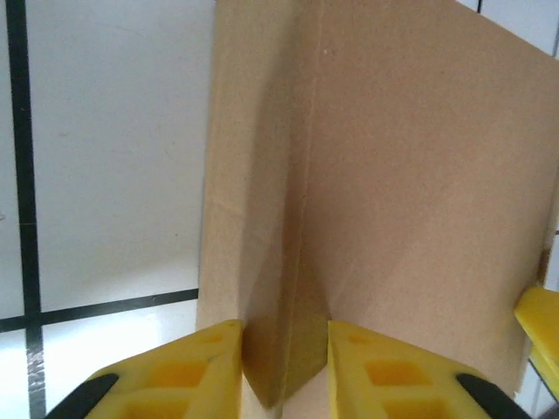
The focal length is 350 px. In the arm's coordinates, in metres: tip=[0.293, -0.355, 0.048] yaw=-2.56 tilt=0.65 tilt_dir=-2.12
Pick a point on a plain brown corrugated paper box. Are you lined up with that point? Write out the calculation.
Plain brown corrugated paper box: pixel (383, 146)
Spot straight below the gripper: (283, 337)
Offset right in the image ≈ 0.021 m
Offset up in the image ≈ 0.051 m
Image right, in the arm's axes = (cos(yaw), sin(yaw)) = (cos(-2.56), sin(-2.56)) = (-0.836, -0.549)
Image up, in the arm's axes = (-sin(yaw), cos(yaw)) = (0.549, -0.836)
Move = offset right * image right + offset up * image up = 0.021 * (-0.836, -0.549) + 0.051 * (0.549, -0.836) = (0.010, -0.054) m
Goal = tip + move = (0.293, -0.355) + (0.010, -0.054) = (0.303, -0.409) m
Distance to move = sqrt(0.010^2 + (-0.054)^2) = 0.055 m
Lined up (within 0.02 m)? 0.055 >= 0.02, so no
